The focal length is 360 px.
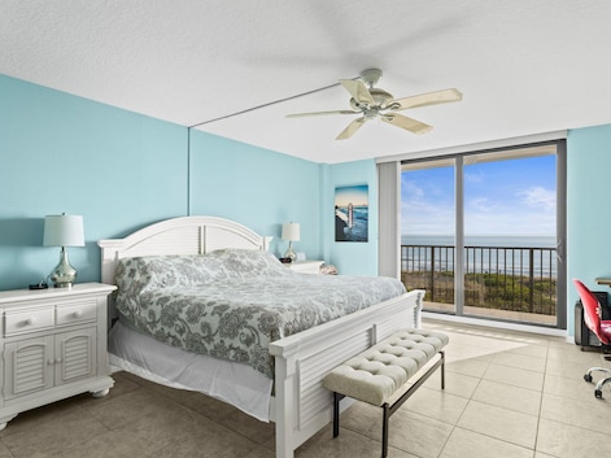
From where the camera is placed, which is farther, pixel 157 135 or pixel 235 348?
pixel 157 135

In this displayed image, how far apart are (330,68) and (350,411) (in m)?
2.52

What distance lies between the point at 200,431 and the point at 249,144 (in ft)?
11.6

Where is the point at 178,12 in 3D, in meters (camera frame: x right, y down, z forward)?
(-0.70, -1.20, 2.04)

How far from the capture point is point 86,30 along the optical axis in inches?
88.5

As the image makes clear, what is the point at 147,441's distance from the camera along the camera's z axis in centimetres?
230

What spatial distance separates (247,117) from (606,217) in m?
4.10

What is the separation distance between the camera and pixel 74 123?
3293mm

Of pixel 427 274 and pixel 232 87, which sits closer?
pixel 232 87

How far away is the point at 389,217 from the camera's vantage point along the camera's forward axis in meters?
5.59

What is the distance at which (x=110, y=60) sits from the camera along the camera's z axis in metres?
2.63

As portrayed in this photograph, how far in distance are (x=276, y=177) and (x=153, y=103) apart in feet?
7.20

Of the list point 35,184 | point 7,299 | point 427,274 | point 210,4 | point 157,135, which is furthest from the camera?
point 427,274

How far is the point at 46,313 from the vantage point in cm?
270

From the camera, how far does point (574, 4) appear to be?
73.5 inches

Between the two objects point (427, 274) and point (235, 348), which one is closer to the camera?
point (235, 348)

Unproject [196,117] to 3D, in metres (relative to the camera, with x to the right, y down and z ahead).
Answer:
(-1.13, -1.17, 3.87)

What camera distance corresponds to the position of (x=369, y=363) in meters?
2.27

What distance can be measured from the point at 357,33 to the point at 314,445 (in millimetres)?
2514

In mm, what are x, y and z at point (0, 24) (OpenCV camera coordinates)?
(-1778, -1199, 2207)

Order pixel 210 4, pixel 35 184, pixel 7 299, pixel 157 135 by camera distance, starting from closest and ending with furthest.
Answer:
pixel 210 4 → pixel 7 299 → pixel 35 184 → pixel 157 135

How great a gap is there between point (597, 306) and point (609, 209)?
5.92ft

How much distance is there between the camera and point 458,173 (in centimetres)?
499
